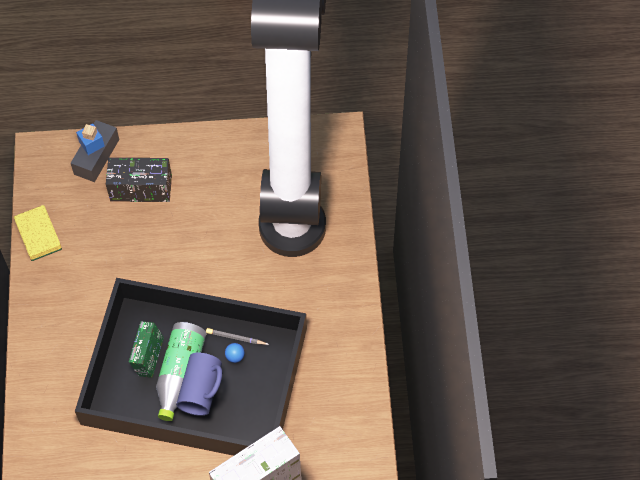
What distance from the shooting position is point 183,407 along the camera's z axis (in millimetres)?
2874

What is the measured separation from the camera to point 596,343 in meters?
3.763

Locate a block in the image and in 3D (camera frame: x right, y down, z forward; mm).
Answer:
(97,158), at (-483, -177, 3159)

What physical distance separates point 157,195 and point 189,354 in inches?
15.82

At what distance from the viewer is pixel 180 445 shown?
2.898 m

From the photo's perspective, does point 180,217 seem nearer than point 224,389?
No

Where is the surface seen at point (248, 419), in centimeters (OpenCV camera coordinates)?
(-14.4, 36.0, 292.0)

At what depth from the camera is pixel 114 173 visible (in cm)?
311.1

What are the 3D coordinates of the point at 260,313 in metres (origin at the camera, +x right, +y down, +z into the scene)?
(-0.122, 0.150, 2.974)

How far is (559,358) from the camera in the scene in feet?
12.283

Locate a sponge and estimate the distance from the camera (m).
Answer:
[37,233], 3.100 m

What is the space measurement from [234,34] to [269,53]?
161.3 centimetres

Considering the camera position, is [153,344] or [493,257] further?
[493,257]

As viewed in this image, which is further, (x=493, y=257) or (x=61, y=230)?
(x=493, y=257)

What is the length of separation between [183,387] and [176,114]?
1422mm

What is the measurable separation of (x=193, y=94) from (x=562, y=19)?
1099mm

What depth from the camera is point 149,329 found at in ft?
9.639

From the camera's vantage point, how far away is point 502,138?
13.320 feet

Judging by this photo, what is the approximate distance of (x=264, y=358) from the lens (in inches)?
117.41
